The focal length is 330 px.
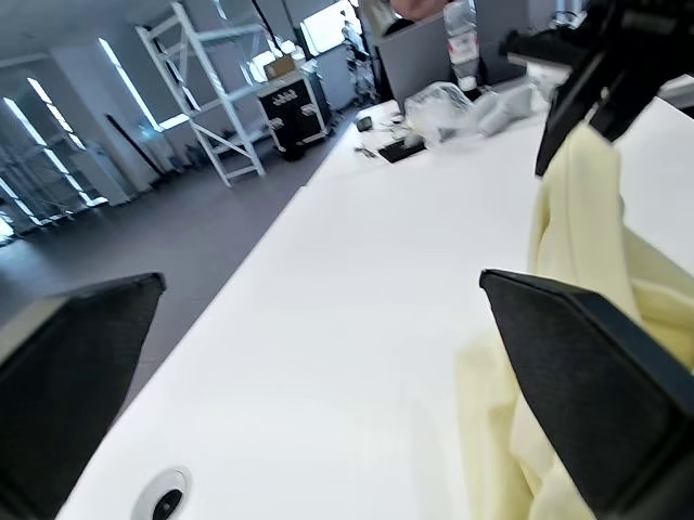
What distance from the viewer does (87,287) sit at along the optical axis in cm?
7.2

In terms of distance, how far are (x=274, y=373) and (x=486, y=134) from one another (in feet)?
2.31

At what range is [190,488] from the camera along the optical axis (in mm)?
315

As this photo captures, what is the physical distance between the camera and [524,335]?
78mm

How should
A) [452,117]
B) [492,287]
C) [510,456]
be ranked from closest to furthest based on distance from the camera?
[492,287]
[510,456]
[452,117]

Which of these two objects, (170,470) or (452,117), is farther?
(452,117)

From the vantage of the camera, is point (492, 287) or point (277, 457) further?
point (277, 457)

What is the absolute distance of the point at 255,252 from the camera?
74.8 cm

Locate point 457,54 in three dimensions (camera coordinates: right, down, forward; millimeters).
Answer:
(302, -595, 889)

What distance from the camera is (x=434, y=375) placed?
316 millimetres

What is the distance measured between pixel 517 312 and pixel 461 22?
1038 mm

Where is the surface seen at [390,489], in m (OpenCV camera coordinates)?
(0.035, 0.163, 0.250)

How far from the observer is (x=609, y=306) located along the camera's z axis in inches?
2.42

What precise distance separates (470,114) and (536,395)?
33.76 inches

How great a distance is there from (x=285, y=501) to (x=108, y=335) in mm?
264

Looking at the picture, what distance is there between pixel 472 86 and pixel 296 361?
92.3 centimetres

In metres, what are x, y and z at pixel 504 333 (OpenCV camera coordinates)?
(0.042, 0.016, 0.087)

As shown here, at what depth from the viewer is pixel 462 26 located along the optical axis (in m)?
0.85

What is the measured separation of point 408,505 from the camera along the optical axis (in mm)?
237

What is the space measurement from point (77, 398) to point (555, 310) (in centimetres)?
9.6

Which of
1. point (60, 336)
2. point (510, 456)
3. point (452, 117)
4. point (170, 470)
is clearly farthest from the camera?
point (452, 117)

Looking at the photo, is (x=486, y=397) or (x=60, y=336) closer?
(x=60, y=336)

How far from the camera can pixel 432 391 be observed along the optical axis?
30.3 centimetres
